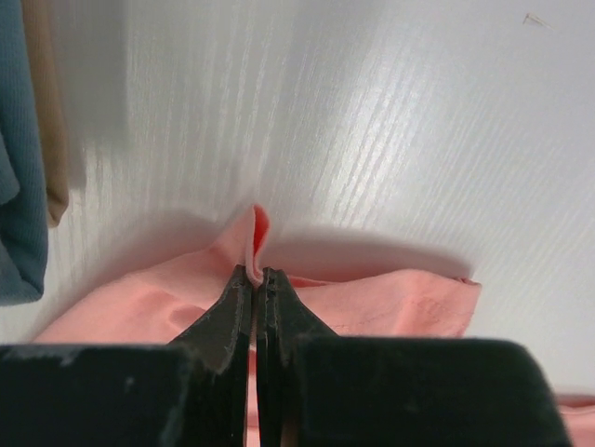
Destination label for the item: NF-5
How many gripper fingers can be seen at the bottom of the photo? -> There are two gripper fingers.
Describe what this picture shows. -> A black two-fingered gripper pinches a piece of pink fabric on a pale surface, with folded blue-teal and tan fabric at the left edge.
How far away from the viewer does the pink cloth at pixel (153, 299) sit? No need to be exact. -> 16 centimeters
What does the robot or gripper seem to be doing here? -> It seems to be gripping a piece of fabric, perhaps to fold or move it.
At what distance from the camera does the surface at (419, 267) appear? No need to be exact. -> 18 centimeters
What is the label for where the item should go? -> NF-5
Which has the larger distance to the camera, the surface at (168, 224) or the surface at (388, 47)? -> the surface at (168, 224)
